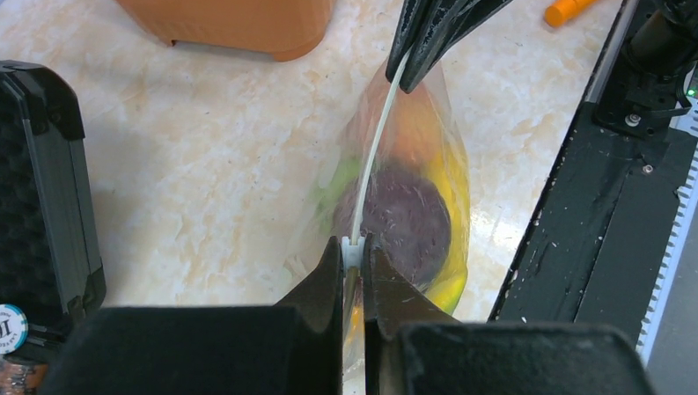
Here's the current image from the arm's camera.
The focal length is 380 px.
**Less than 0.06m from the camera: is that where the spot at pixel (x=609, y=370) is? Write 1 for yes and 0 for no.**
1

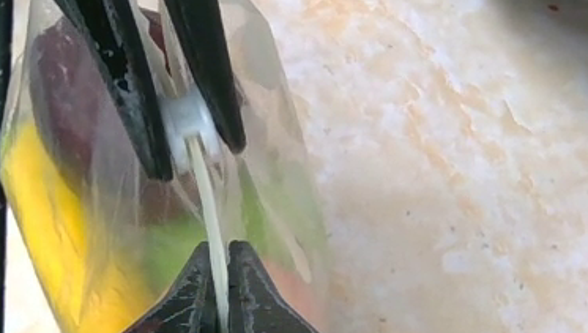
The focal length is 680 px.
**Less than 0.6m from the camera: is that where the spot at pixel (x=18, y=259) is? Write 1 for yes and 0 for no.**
1

